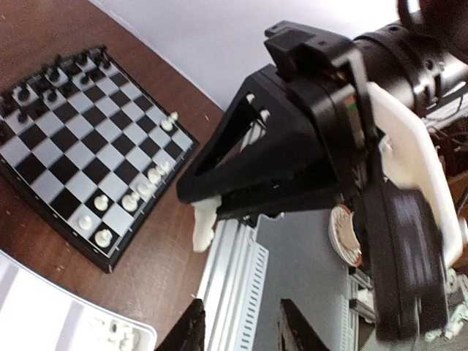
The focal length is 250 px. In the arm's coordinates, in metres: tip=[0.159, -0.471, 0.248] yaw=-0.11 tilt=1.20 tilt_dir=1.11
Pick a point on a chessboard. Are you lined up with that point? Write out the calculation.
Chessboard: pixel (93, 151)
Going straight down, the gripper lands at: (243, 310)
Error right in the picture ~ -0.086 m
Error up in the picture ~ 0.193 m
Picture right, in the arm's axes = (cos(yaw), sin(yaw)) = (cos(-0.11), sin(-0.11)) = (0.994, -0.110)
Picture up, in the arm's axes = (-sin(yaw), cos(yaw)) = (0.110, 0.994)
Move = error right * picture right + error up * picture up = -0.086 * (0.994, -0.110) + 0.193 * (0.110, 0.994) = (-0.064, 0.201) m
New position = tip + move = (0.159, -0.471) + (-0.064, 0.201) = (0.095, -0.270) m
Distance to move = sqrt((-0.064)**2 + 0.201**2) = 0.211 m
Lined up (within 0.02 m)? 0.211 >= 0.02, so no
